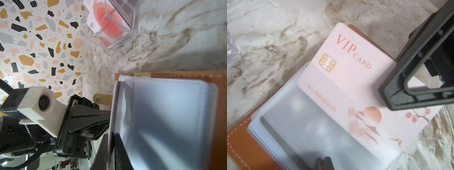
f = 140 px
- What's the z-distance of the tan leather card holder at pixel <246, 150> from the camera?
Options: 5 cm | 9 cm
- 9 cm
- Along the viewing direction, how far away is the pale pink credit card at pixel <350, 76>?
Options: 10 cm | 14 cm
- 10 cm
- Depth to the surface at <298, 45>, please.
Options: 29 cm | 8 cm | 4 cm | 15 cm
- 15 cm
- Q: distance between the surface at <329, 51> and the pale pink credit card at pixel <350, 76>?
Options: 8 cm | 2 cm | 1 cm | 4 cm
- 2 cm
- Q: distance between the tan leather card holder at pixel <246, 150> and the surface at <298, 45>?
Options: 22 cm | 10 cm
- 10 cm
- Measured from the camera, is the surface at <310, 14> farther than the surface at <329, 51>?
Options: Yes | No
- Yes
